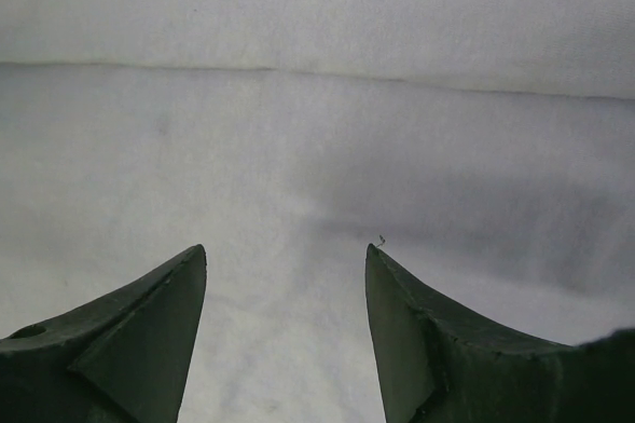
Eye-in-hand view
Operator: Would the hand remain short of the cloth at pixel (480, 18) following a 0.12 m forward move along its axis?
Robot: nope
Operator: Does the cloth at pixel (480, 18) appear on the left or right relative to the tool tip?
Robot: right
